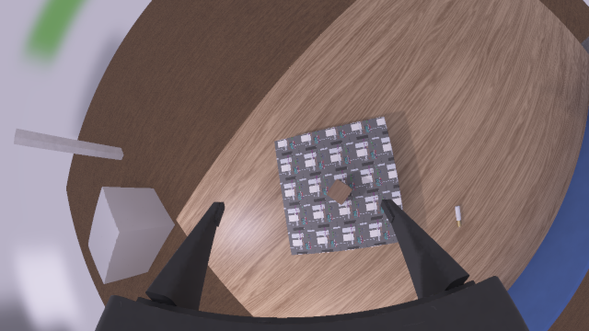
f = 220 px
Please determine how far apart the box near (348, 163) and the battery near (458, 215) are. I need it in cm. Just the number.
26
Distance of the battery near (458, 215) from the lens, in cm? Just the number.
34
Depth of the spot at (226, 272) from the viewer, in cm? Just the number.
51
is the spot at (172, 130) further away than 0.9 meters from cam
Yes
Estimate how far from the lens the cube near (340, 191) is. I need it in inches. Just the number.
14
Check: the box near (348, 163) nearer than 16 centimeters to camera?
No
